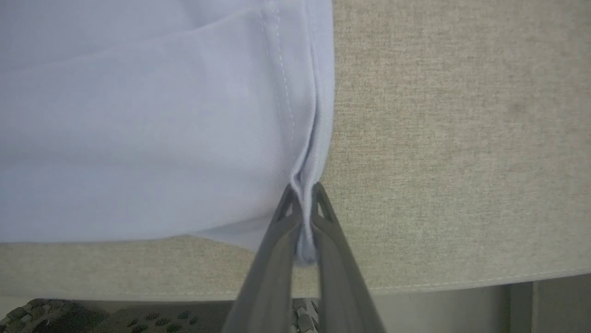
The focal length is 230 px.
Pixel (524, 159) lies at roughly 0.11m from the camera.
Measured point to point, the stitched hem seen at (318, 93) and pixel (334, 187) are 0.04m apart.
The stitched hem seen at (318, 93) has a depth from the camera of 0.10m.
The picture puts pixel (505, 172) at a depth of 0.11m.
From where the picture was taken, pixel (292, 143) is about 0.10m away.
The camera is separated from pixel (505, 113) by 0.11m.
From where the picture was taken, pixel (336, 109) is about 0.11m away.
